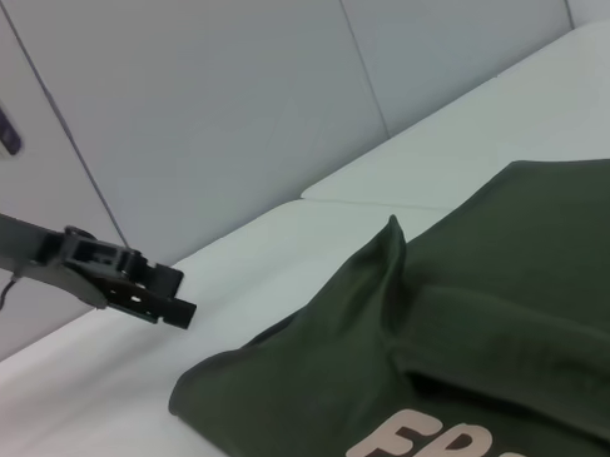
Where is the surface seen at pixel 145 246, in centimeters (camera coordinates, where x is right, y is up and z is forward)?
(-17.9, -2.0, 86.9)

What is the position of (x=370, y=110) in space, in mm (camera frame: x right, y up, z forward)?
(87, 158, 1013)

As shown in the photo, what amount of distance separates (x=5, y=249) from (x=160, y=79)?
36.8 cm

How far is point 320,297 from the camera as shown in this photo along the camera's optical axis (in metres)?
0.58

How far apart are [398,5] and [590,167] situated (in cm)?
47.1

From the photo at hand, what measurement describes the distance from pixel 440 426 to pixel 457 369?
0.05 meters

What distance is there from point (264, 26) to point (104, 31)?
19.4cm

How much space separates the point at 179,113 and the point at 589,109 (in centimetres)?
45.2

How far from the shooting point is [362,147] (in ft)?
3.32

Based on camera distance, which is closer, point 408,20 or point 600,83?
point 600,83

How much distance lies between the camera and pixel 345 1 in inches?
38.46

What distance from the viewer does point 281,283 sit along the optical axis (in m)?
0.69

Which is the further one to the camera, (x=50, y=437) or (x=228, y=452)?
(x=50, y=437)

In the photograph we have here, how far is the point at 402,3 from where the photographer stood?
40.27 inches

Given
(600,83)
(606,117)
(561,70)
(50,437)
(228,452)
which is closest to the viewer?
(228,452)

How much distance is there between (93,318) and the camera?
810 millimetres

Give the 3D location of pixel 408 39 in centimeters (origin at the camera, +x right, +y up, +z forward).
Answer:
(14.3, 26.0, 103.4)

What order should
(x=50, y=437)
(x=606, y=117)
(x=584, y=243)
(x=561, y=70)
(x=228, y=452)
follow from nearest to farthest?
(x=228, y=452), (x=584, y=243), (x=50, y=437), (x=606, y=117), (x=561, y=70)

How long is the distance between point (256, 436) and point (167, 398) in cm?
13.4

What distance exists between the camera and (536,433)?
0.36 meters

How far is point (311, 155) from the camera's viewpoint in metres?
0.97

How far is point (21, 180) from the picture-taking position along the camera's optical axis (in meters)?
0.80

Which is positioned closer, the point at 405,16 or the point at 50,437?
the point at 50,437
